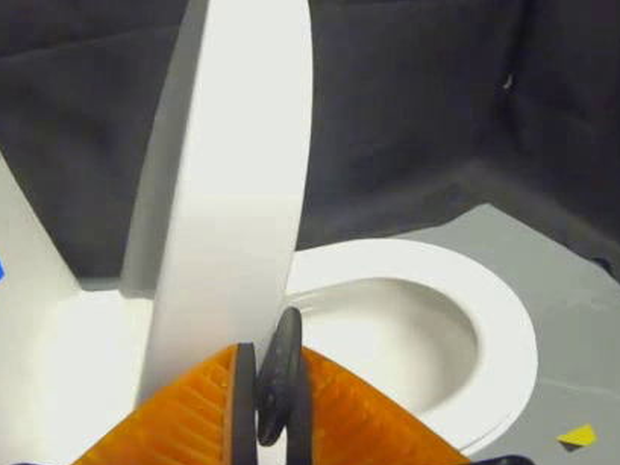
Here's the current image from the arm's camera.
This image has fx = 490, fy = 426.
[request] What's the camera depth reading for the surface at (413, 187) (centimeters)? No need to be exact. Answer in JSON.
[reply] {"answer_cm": 128}
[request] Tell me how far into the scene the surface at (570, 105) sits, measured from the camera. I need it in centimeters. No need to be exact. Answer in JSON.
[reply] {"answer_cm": 100}
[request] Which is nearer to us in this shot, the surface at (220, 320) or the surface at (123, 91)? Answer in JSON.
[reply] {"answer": "surface at (220, 320)"}
